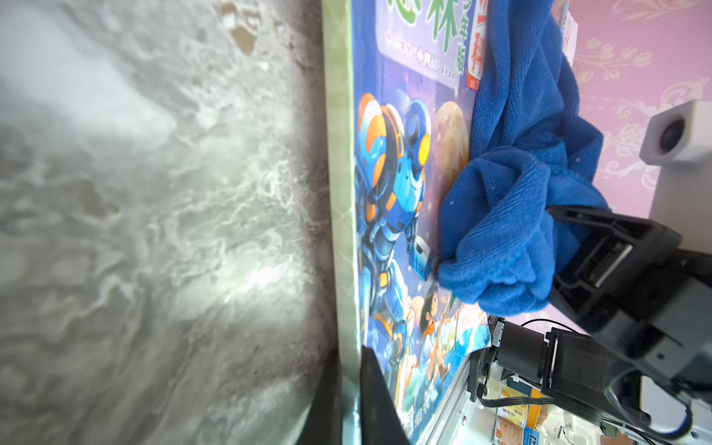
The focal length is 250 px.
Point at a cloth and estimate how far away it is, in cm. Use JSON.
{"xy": [480, 230], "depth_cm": 13.2}
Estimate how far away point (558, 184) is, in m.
0.159
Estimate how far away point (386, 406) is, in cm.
6.5
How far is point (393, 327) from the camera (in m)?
0.127
